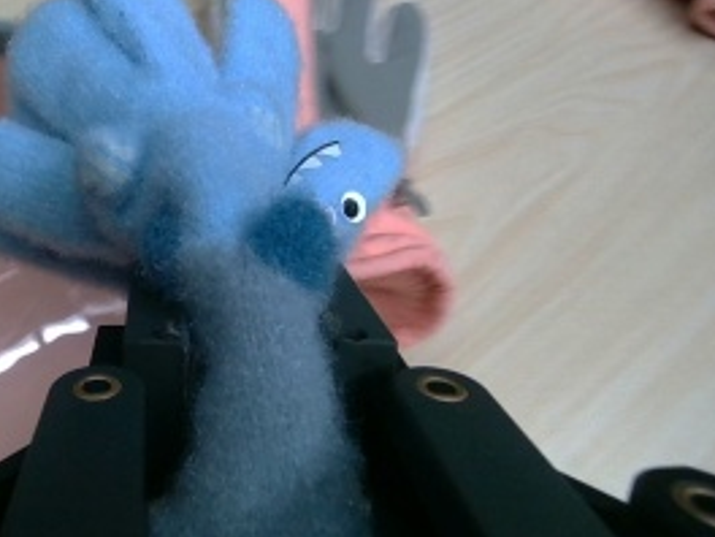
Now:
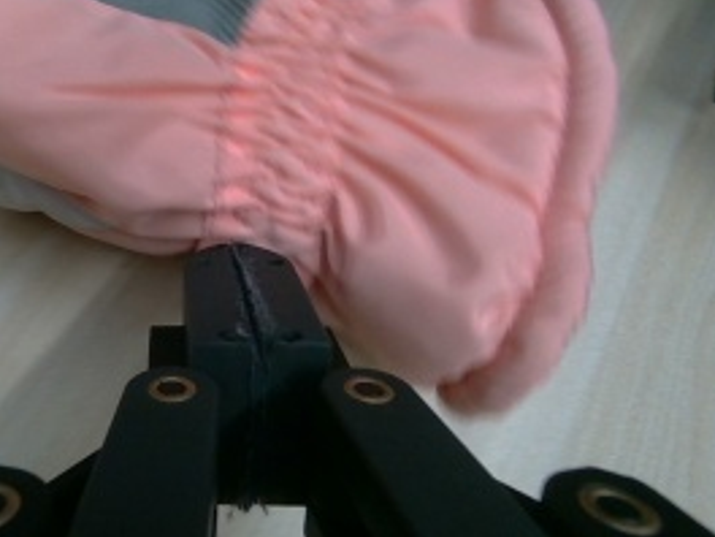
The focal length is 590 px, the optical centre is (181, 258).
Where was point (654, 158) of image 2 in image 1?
out of view
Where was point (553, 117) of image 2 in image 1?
out of view
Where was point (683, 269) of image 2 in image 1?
out of view
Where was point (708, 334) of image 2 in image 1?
out of view
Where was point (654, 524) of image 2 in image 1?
on the gripper
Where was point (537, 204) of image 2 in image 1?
out of view
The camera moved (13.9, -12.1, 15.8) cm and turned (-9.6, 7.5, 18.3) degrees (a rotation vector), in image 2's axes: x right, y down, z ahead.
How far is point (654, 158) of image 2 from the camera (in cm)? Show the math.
Same point in image 1: out of view, so can't triangulate
Estimated depth ≈ 16.0 cm
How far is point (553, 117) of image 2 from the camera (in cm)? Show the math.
Same point in image 1: out of view, so can't triangulate
Estimated depth ≈ 11.3 cm
